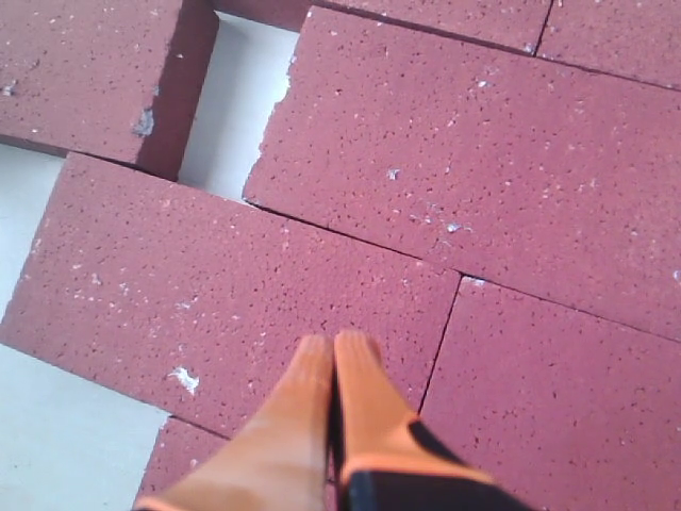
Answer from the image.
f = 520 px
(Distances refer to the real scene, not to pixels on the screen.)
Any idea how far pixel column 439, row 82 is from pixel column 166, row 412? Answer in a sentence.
The Euclidean distance from pixel column 439, row 82 to pixel column 166, row 412 measures 24.6 centimeters.
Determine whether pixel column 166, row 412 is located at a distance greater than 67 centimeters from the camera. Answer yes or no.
no
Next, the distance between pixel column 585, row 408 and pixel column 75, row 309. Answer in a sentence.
The real-world distance between pixel column 585, row 408 and pixel column 75, row 309 is approximately 27.3 centimeters.
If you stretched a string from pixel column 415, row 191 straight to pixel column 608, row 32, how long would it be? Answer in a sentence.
The estimated distance from pixel column 608, row 32 to pixel column 415, row 191 is 12.7 centimeters.
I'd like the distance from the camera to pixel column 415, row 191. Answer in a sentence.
From where the picture was taken, pixel column 415, row 191 is about 27.7 centimeters away.
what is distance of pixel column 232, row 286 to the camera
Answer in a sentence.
In camera coordinates, pixel column 232, row 286 has a depth of 28.7 centimeters.
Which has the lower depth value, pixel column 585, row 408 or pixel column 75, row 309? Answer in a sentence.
Looking at pixel column 585, row 408 and pixel column 75, row 309, what sits nearer the lens is pixel column 585, row 408.
